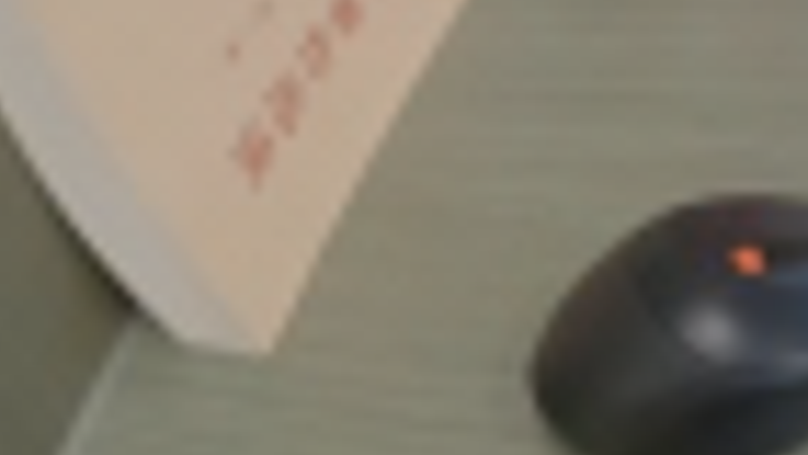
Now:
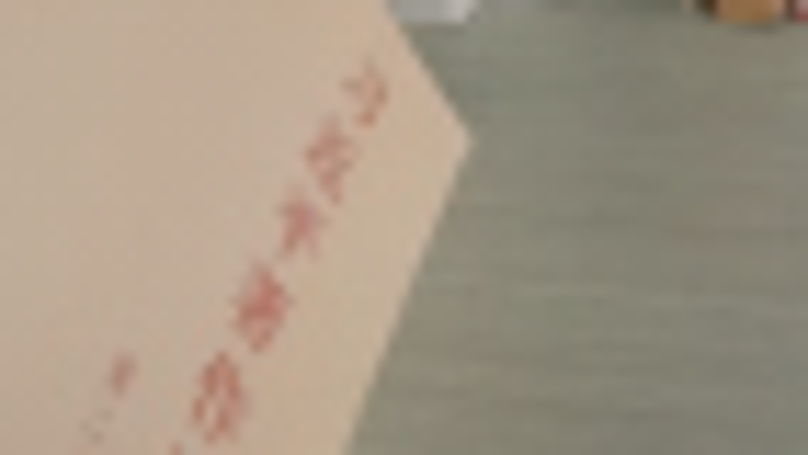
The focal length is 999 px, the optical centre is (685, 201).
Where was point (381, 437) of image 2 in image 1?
[415, 117]
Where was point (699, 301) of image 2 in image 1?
[634, 40]
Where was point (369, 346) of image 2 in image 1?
[411, 67]
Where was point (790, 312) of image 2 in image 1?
[694, 44]
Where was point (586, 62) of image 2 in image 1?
out of view
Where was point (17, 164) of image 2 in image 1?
out of view
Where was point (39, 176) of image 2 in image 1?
out of view
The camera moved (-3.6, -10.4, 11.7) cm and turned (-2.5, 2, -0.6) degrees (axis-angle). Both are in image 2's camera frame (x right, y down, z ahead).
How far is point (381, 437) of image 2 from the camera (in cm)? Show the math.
Match in image 1: (415, 117)
Lens distortion: too large to triangulate
Estimated depth: about 23.0 cm
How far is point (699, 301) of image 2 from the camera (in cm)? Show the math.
Match in image 1: (634, 40)
Lens distortion: small
With the camera's turn undone = (634, 40) rotated by (2.5, -2, 0.6) degrees = (600, -6)
Shift in y = -6 - 301 = -307 px
Pixels from centre = -6 - 201 = -207 px
Depth = (focal length * move down - pixels from centre * move ahead) / shift = (999 * (-10.4) - (-207) * 11.7) / (-307) = (-10389.6 - (-2421.9)) / (-307) = -7967.7 / (-307) = 26.0 cm
